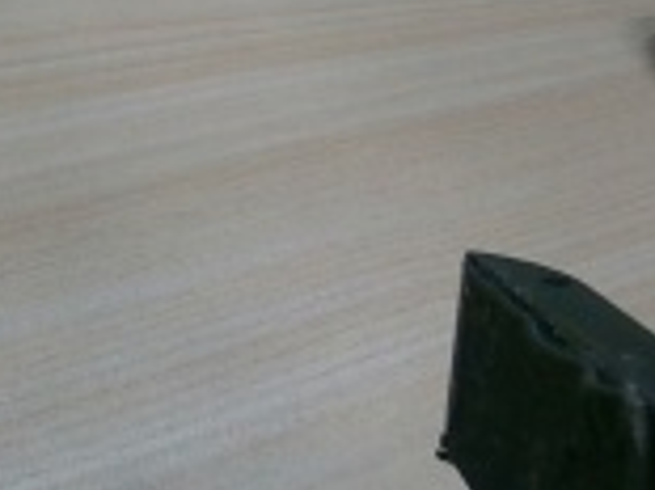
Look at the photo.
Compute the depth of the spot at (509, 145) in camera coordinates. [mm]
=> It's 215 millimetres away.
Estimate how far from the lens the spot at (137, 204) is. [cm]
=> Around 16.5 centimetres.
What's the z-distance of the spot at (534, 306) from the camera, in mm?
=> It's roughly 94 millimetres from the lens.
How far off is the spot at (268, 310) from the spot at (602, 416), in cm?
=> About 8.7 centimetres apart.
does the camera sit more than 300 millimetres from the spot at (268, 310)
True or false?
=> False.
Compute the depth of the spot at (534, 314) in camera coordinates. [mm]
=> It's roughly 93 millimetres from the lens.
